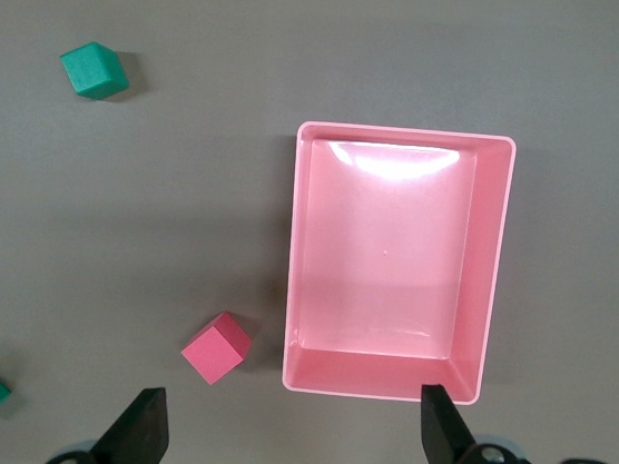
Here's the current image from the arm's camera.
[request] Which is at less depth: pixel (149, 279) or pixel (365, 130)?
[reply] Pixel (365, 130)
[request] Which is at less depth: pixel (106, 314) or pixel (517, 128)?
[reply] Pixel (517, 128)
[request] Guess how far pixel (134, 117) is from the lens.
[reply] 23.0 in
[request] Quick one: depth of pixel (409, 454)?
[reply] 25.1 in
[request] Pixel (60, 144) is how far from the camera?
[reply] 23.5 in
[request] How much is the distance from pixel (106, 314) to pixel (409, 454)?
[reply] 19.5 in
